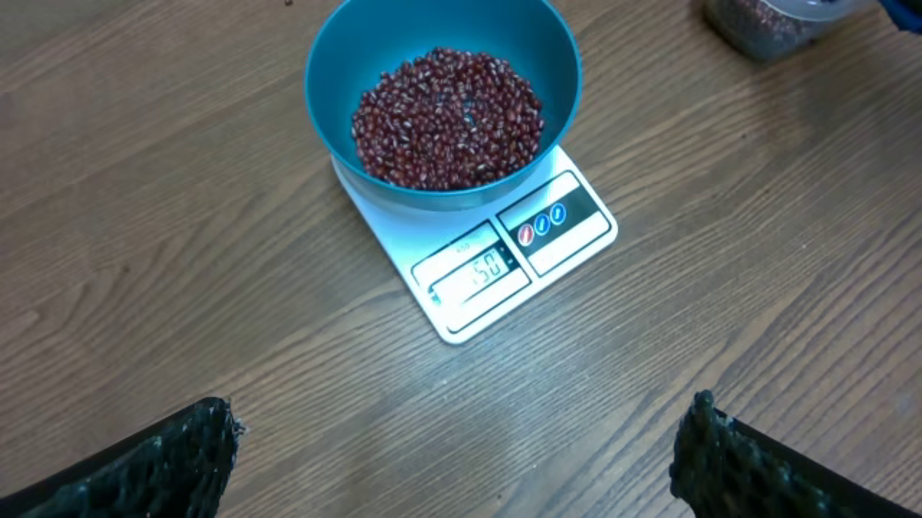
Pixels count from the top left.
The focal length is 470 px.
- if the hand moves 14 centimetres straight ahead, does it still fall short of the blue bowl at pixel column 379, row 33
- yep
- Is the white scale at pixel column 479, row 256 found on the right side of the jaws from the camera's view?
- yep
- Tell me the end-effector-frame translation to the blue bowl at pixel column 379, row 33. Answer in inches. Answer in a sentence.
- In the end effector's frame, the offset from the fingertips to the blue bowl at pixel column 379, row 33 is 2.3 inches left, 2.8 inches up and 11.7 inches forward.
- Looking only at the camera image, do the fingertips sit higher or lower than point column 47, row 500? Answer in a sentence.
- The fingertips are higher in the camera image.
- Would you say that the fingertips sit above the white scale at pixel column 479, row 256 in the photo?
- Nope.
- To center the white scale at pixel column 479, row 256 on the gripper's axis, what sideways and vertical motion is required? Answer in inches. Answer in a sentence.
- The sideways and vertical offset from the gripper's axis to the white scale at pixel column 479, row 256 is 0.5 inches right and 2.8 inches down.
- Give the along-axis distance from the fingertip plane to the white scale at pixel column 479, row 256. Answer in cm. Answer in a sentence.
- Only counting the approach direction, the white scale at pixel column 479, row 256 is forward of the fingertip plane by 22.9 centimetres.
